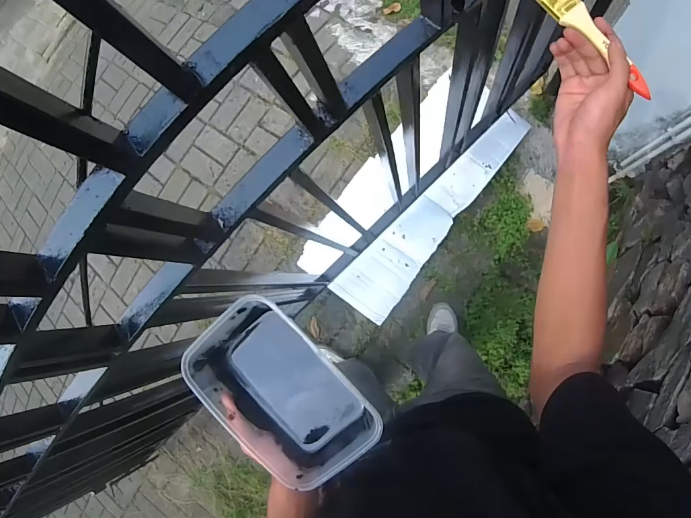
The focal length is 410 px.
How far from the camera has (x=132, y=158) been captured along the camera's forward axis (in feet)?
0.855

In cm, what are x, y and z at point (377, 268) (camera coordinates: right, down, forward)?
(10.9, 3.2, 140.3)

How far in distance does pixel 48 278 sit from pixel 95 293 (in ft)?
5.579

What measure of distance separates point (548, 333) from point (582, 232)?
0.348 ft

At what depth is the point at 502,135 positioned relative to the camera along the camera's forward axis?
135.0cm

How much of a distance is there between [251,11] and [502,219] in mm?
1268

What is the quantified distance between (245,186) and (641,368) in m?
0.793

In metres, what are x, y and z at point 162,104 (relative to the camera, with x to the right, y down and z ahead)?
(-0.133, -0.109, 0.262)

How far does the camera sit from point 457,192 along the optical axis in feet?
4.532

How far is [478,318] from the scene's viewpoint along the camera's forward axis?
1.378m

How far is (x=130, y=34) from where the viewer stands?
180 millimetres

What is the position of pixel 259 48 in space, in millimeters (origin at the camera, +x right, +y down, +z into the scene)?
(-63, -150, 266)

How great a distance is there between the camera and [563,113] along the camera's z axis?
1.160 feet

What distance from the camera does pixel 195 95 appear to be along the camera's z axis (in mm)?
257

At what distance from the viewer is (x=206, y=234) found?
18.62 inches

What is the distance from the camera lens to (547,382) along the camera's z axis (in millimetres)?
370
